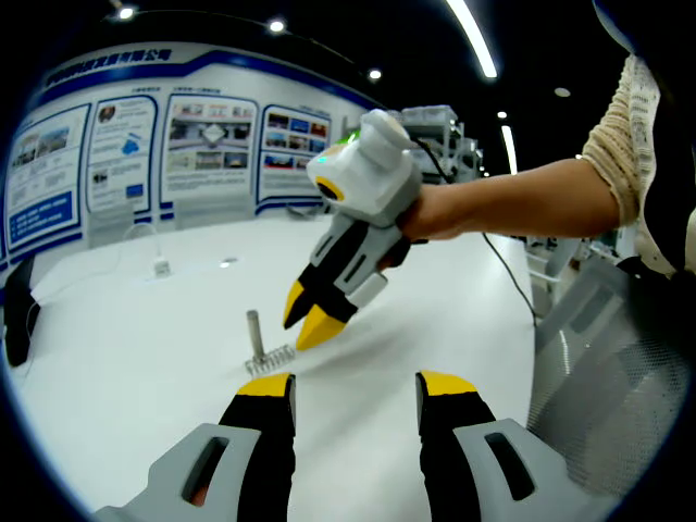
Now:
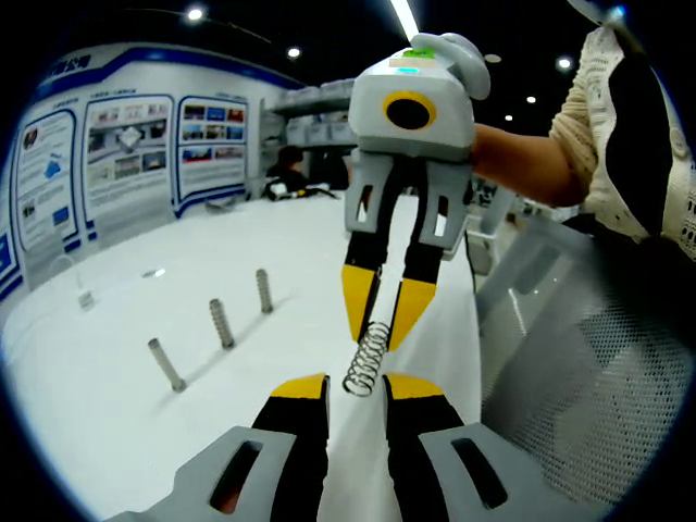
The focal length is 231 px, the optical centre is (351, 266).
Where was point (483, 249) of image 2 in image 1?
[545, 292]
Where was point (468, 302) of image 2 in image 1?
[527, 334]
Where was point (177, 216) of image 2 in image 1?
[256, 215]
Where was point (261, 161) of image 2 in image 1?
hidden
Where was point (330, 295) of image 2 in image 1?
[407, 309]
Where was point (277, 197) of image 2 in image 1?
hidden
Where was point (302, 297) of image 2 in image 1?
[382, 307]
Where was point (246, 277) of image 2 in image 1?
hidden
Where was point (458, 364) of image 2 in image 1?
[512, 385]
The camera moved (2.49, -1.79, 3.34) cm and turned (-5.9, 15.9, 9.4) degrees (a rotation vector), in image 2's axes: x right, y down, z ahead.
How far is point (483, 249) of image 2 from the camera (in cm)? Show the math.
In image 1: (545, 292)
Lens distortion: too large to triangulate
Depth ≈ 123.7 cm
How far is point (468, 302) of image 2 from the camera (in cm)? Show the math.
In image 1: (527, 334)
Lens distortion: too large to triangulate
Depth ≈ 30.8 cm
